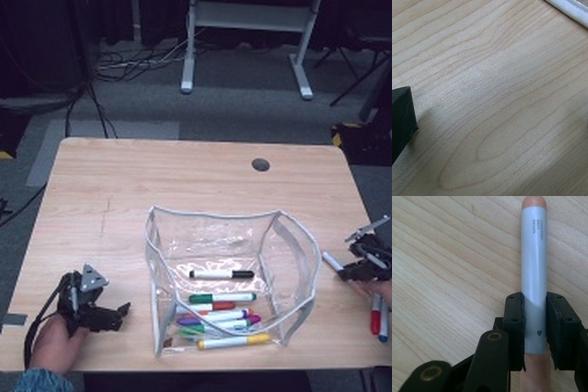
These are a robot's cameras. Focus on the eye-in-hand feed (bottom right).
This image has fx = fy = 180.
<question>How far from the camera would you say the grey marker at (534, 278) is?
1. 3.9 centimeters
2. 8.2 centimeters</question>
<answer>2</answer>
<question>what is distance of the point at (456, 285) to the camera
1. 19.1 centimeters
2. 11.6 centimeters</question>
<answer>2</answer>
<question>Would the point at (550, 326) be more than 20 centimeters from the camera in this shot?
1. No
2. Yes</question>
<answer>1</answer>
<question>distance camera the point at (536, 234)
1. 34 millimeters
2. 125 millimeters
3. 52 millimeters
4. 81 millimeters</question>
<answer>4</answer>
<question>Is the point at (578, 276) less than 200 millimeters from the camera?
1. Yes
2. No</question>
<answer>1</answer>
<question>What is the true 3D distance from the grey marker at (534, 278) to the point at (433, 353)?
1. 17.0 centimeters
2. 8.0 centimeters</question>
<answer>2</answer>
